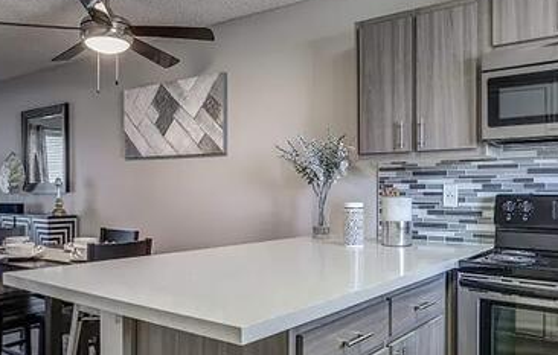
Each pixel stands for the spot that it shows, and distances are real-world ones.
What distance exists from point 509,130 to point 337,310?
4.33 ft

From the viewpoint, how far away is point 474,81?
7.57 feet

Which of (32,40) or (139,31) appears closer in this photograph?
(139,31)

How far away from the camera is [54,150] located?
17.3 feet

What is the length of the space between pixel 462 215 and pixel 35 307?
2.53 metres

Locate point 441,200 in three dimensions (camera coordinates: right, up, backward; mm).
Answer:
(889, -127, -2718)

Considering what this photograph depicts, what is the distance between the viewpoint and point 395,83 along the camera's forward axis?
2.54m

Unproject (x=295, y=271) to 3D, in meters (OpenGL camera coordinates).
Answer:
(0.06, -0.33, -1.72)

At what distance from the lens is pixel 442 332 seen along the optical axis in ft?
6.81

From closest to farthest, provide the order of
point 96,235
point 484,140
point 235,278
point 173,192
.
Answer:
point 235,278 < point 484,140 < point 173,192 < point 96,235

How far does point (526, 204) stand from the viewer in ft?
7.74

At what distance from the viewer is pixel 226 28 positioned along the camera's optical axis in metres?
3.86

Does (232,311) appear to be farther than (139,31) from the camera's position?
No

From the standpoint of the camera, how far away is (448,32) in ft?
7.82

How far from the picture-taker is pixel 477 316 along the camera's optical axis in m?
1.97

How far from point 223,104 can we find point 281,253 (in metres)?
1.83

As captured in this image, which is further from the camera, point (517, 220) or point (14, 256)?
point (14, 256)

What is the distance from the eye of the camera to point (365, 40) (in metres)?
2.65

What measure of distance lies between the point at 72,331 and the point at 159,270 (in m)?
0.67

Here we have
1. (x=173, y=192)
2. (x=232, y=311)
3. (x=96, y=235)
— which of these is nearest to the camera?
(x=232, y=311)

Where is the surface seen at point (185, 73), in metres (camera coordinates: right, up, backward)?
(-0.74, 0.82, -4.09)

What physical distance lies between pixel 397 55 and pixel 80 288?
72.7 inches

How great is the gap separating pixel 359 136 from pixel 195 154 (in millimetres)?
1667
